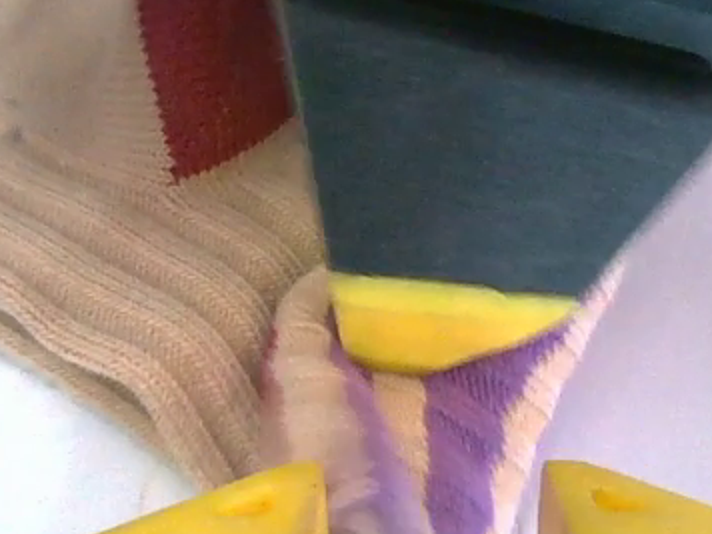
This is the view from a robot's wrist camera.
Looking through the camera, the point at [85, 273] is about 5.5 in away.
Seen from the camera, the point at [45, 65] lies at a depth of 6.1 in.
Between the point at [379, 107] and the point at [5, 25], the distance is 4.0 in.
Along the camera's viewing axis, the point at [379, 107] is 3.4 in out.
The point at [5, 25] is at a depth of 6.1 in.
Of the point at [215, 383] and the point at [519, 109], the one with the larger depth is the point at [215, 383].
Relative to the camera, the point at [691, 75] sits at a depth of 3.6 in.
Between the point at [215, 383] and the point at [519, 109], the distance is 2.8 in.
